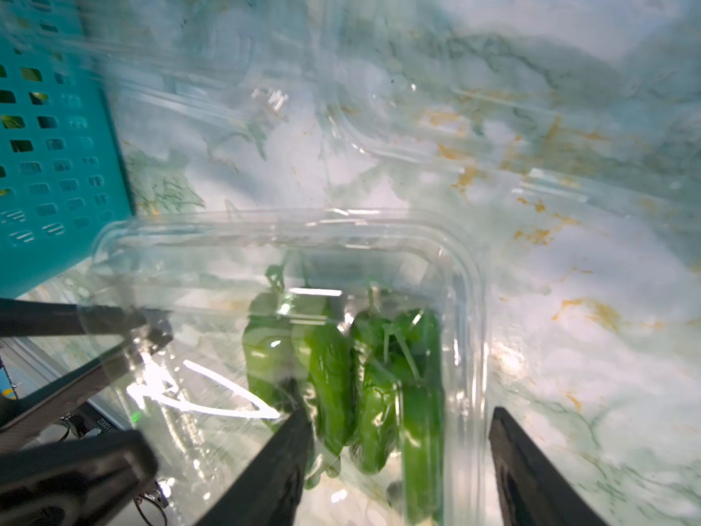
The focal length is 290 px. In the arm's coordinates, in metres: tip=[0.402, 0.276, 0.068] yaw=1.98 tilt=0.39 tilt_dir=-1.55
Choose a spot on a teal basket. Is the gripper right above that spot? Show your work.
Teal basket: pixel (40, 189)
Where the gripper would land: (432, 331)
Gap right in the picture ≈ -0.215 m
Gap up in the picture ≈ 0.058 m
Picture right, in the arm's axes = (cos(yaw), sin(yaw)) = (cos(1.98), sin(1.98)) = (-0.398, 0.917)
Picture up, in the arm's axes = (-sin(yaw), cos(yaw)) = (-0.917, -0.398)
Move = gap right × picture right + gap up × picture up = -0.215 × (-0.398, 0.917) + 0.058 × (-0.917, -0.398) = (0.032, -0.220) m
Target = tip + move = (0.402, 0.276) + (0.032, -0.220) = (0.434, 0.056) m
Distance to move = √(0.032² + (-0.220)²) = 0.222 m
Lined up (within 0.02 m)? 0.222 ≥ 0.02, so no
